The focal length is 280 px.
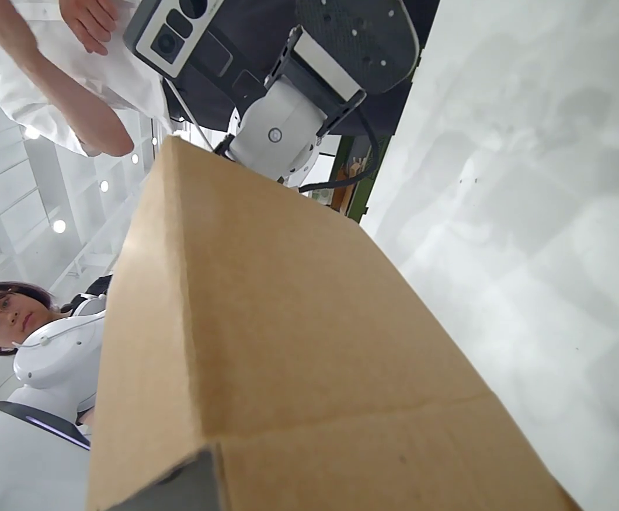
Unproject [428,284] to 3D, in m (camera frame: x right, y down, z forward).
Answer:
(0.161, 0.040, 0.397)

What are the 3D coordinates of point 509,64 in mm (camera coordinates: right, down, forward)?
(204, -194, 288)

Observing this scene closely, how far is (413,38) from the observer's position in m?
0.113

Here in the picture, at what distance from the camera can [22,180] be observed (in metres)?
3.248

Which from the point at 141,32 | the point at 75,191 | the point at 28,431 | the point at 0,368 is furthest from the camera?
the point at 75,191

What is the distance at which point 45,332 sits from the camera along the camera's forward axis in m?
0.356

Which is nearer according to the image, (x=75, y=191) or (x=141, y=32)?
(x=141, y=32)

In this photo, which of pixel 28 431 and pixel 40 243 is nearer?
pixel 28 431

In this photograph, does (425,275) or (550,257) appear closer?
(550,257)

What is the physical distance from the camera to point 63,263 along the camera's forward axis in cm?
396.6

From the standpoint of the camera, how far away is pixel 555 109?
0.245m

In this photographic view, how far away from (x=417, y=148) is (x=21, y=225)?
5.128 m

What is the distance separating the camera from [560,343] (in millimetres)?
230

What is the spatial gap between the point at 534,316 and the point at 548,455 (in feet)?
0.373

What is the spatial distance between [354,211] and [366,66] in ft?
3.063

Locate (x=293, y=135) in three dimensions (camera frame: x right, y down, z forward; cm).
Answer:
(-1.1, -7.5, 17.3)

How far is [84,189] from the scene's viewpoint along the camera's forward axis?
13.335ft

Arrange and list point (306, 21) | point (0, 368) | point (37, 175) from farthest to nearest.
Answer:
1. point (37, 175)
2. point (0, 368)
3. point (306, 21)

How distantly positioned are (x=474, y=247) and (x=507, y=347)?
109mm

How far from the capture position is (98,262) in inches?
172.90

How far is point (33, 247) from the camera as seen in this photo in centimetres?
350.1

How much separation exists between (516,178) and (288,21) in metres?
0.442

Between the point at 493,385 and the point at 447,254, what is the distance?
0.509 ft
